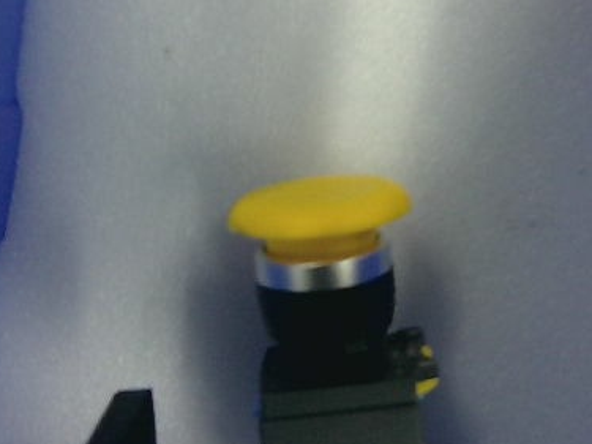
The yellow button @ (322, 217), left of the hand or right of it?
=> left
